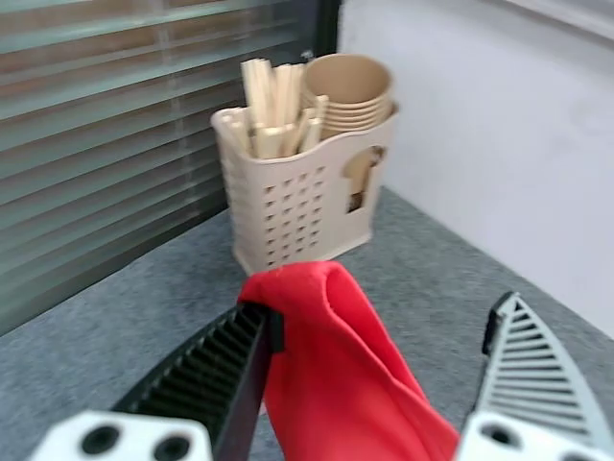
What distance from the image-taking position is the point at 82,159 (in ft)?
1.429

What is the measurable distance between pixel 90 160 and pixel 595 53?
18.49 inches

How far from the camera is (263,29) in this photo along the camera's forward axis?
0.491 metres

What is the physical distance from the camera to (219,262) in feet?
1.703

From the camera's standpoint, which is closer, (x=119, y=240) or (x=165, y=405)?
(x=165, y=405)

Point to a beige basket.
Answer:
(307,192)

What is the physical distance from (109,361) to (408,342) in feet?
0.961

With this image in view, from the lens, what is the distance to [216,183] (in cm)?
56.9

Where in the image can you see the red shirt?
(336, 365)

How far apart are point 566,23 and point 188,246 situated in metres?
0.442

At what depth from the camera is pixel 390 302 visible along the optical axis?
0.446 m

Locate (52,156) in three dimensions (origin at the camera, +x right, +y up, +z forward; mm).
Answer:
(-234, 66, 414)

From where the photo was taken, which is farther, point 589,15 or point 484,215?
point 484,215

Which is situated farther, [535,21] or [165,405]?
[535,21]

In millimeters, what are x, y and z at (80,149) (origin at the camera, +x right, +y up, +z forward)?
(-214, 75, 428)

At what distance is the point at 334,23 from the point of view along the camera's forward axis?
54.8cm

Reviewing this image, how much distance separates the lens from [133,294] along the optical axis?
483 mm

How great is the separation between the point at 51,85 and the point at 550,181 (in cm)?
47.0

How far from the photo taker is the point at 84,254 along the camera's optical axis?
0.499 metres
